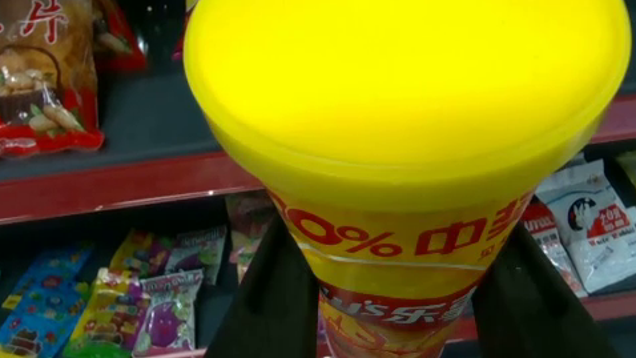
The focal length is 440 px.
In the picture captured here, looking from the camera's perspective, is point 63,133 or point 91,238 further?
point 91,238

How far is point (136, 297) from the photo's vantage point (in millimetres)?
773

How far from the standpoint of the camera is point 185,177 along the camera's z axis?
1.317 feet

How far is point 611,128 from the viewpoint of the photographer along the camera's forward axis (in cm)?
37.0

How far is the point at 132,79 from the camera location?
519mm

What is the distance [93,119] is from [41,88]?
4.7cm

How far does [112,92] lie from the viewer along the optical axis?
0.501 metres

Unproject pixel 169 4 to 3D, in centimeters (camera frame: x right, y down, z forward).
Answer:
(-19.1, -22.6, 59.4)

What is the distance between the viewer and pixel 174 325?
714mm

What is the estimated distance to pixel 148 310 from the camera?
2.401 ft

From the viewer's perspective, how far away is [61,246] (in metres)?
0.887

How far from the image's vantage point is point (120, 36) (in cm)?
53.0

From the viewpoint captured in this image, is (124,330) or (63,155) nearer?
(63,155)

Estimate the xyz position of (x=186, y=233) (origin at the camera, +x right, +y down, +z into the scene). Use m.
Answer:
(-0.251, 0.107, 0.857)

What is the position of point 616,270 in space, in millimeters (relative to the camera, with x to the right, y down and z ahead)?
(490, 151, 665)

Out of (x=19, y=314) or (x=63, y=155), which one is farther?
(x=19, y=314)

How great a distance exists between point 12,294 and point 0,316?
43mm

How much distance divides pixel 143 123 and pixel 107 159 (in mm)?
54

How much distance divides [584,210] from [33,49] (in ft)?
2.613

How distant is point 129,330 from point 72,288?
0.162 meters

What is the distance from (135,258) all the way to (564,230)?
0.771 meters
